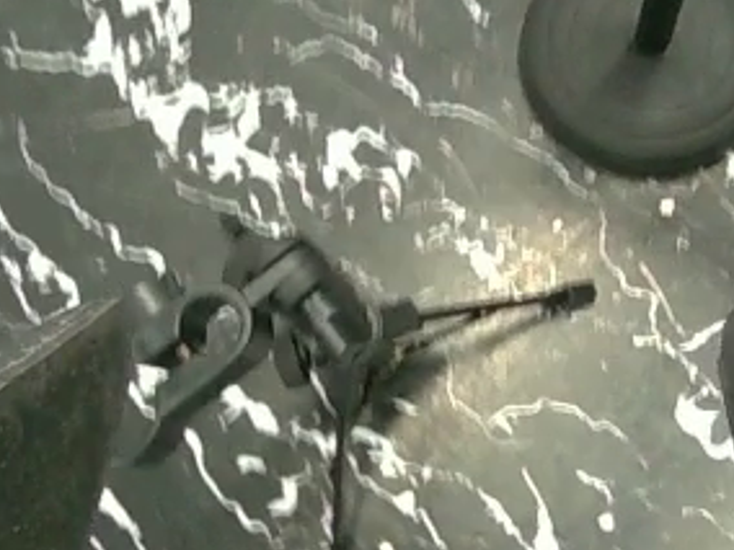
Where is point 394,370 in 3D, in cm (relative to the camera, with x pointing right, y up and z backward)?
(1.2, -4.0, -43.8)

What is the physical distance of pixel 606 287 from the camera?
0.43 m

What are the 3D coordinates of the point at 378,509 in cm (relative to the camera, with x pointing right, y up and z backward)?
(0.6, -9.7, -42.9)

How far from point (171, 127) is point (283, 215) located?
6.8 cm

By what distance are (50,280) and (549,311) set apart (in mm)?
223

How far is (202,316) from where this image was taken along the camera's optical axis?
247 mm

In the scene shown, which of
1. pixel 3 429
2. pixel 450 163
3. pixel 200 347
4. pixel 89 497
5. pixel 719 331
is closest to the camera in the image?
pixel 3 429

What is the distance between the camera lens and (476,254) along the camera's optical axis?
44.3 cm

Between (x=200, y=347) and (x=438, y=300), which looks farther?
(x=438, y=300)

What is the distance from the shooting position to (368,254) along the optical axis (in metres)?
0.45

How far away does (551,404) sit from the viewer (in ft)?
1.40

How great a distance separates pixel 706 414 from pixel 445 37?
0.669 ft

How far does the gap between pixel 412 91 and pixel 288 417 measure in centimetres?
15.5

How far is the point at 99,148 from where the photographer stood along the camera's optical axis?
18.68 inches

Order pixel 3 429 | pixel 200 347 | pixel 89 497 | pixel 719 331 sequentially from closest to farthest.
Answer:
pixel 3 429 < pixel 89 497 < pixel 200 347 < pixel 719 331

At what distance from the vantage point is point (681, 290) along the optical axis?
1.409ft

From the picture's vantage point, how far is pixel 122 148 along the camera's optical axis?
1.552 ft

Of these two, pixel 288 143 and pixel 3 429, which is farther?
pixel 288 143

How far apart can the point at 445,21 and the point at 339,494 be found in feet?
0.71

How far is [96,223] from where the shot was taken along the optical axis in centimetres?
46.8

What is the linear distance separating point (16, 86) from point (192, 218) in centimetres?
11.0

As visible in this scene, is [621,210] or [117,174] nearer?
[621,210]

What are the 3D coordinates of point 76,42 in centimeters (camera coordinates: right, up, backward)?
(-13.8, 11.1, -48.6)
